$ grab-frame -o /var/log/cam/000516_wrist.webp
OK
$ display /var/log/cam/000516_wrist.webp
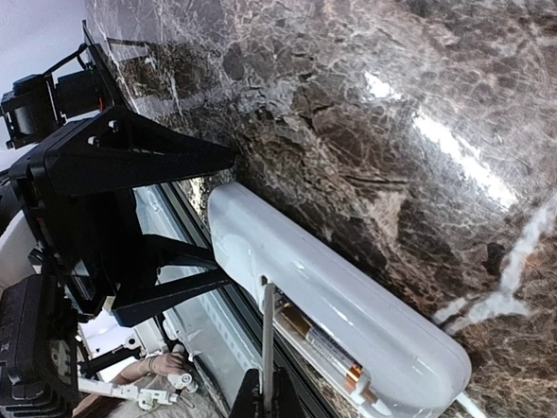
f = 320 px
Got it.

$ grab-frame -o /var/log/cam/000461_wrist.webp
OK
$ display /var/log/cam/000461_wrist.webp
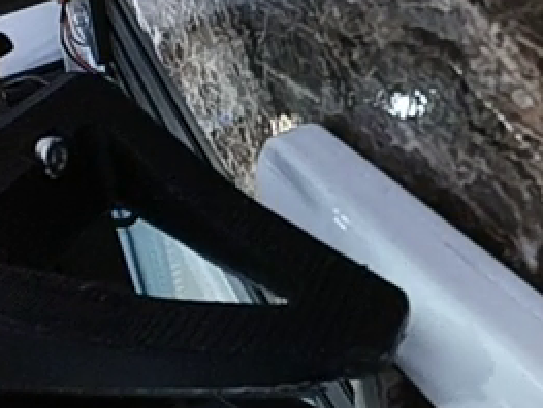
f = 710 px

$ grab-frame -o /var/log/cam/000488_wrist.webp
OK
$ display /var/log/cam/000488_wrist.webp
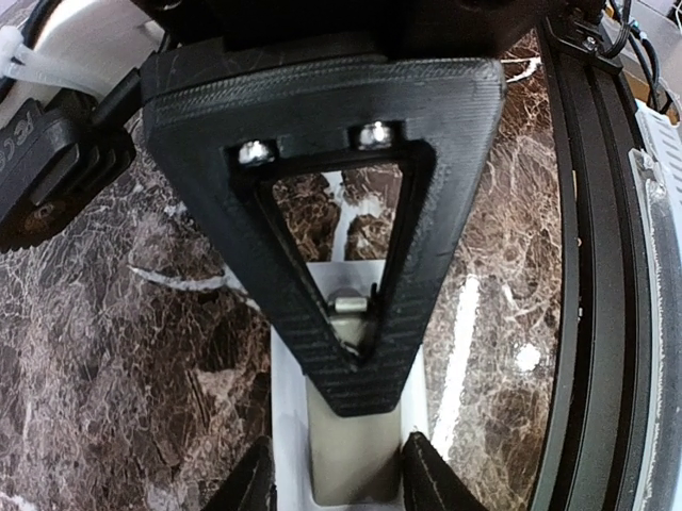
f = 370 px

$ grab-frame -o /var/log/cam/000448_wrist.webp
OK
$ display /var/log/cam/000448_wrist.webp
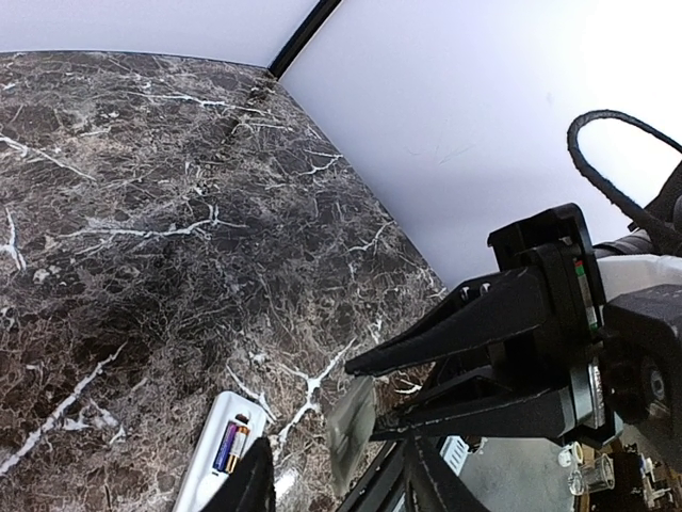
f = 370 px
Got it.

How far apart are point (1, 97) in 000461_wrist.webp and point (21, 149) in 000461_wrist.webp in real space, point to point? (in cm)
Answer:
The distance is about 2.5cm.
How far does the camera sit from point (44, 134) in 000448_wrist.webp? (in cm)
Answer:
It's about 31.1cm away.
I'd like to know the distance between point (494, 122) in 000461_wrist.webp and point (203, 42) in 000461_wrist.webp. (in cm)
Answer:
roughly 14.0cm
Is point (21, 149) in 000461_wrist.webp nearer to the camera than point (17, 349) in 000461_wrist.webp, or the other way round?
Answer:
Point (17, 349) in 000461_wrist.webp is closest.
